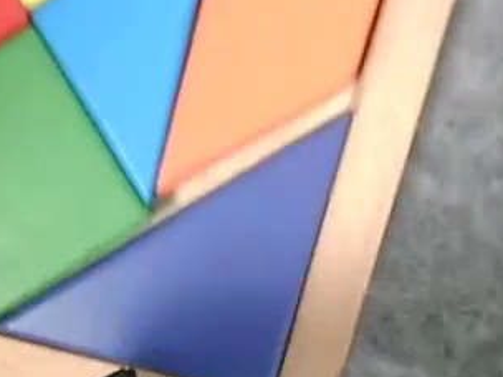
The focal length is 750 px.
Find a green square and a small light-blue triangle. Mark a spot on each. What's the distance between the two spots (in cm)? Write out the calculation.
Green square: at (0, 177), depth ≈ 13.0 cm
Small light-blue triangle: at (118, 28), depth ≈ 12.3 cm
Difference in the image plane ≈ 3.1 cm
Depth difference = 13.0 − 12.3 = 0.7 cm
Straight-line distance = √(difference in the image plane² + depth difference²) = √(3.1² + 0.7²) = 3.2 cm
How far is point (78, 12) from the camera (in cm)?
12.4
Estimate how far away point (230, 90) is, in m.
0.122
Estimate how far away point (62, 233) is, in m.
0.130
